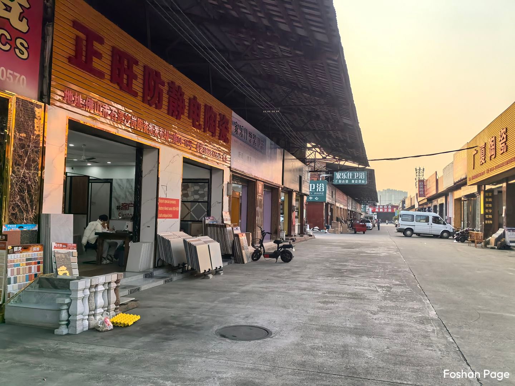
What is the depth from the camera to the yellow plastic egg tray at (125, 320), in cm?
460.2
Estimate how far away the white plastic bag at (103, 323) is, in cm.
435.9
